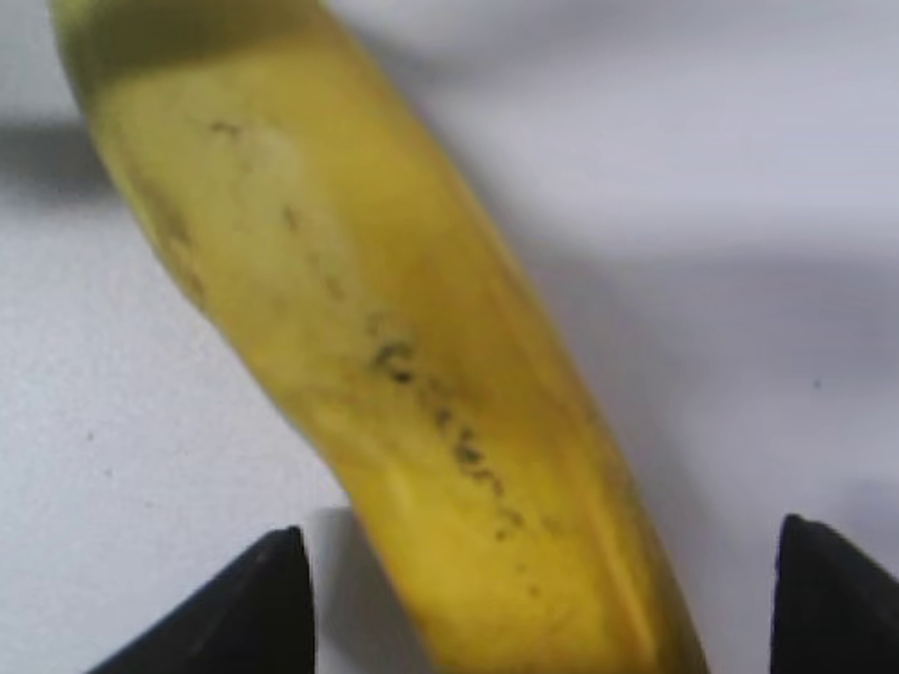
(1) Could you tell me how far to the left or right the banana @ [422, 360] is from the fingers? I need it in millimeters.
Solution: 14mm to the left
